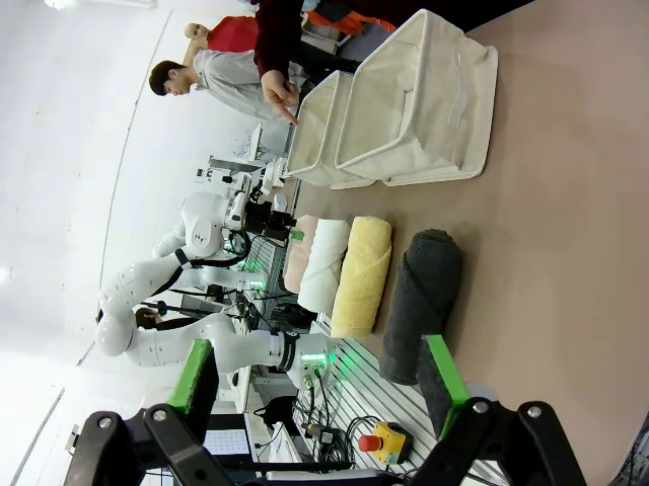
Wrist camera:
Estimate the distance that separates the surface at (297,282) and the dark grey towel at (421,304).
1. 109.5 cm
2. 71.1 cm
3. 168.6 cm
2.
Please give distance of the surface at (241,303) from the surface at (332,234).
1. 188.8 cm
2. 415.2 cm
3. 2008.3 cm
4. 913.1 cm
1.
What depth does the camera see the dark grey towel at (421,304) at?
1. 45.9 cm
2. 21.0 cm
1.
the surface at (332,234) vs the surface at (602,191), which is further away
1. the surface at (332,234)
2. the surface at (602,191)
1.
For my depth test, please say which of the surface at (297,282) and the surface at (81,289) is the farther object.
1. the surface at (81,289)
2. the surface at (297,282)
1.
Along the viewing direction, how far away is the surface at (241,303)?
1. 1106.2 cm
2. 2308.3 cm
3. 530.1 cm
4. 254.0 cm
4.
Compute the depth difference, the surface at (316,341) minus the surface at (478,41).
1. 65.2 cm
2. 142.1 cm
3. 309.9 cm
1.
